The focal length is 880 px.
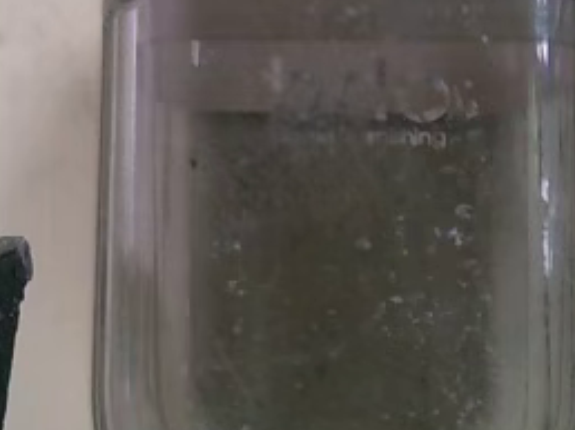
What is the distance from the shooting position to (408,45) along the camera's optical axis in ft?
0.332

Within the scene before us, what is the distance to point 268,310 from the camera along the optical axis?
0.101 m

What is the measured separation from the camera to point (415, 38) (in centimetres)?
10.1

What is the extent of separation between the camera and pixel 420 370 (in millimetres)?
100

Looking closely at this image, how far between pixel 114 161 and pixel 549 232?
0.051 meters

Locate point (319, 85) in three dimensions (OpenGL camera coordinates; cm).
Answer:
(0.4, 1.5, -10.1)

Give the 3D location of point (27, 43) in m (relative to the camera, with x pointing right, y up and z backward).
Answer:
(-0.043, 0.029, -0.145)

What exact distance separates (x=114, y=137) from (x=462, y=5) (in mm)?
44

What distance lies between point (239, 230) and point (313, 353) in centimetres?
1.6

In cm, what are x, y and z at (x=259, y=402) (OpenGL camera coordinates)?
(-0.3, -2.1, -10.1)

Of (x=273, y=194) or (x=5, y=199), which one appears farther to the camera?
(x=5, y=199)

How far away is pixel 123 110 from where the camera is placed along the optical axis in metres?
0.106

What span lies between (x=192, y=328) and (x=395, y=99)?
0.035m

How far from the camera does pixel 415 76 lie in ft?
0.331

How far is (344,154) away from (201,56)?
0.020 metres

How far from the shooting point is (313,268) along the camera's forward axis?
10.1 centimetres

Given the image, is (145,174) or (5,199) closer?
(145,174)

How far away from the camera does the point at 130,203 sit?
4.14 inches

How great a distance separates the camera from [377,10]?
101 mm
